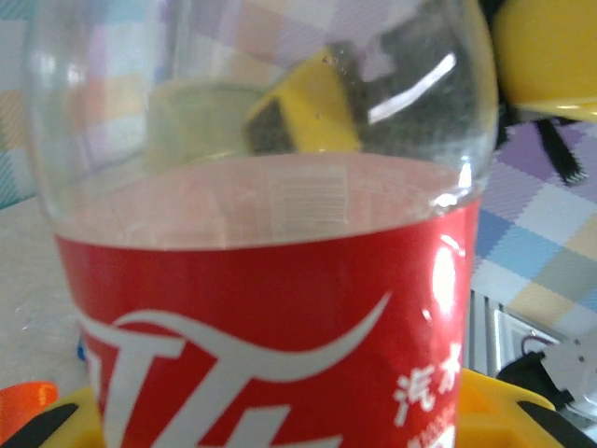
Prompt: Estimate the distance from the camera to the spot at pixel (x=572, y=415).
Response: Around 375 mm.

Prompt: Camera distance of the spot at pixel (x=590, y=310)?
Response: Somewhere near 662 mm.

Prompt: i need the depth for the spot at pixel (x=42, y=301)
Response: The spot at pixel (x=42, y=301) sits about 451 mm away.

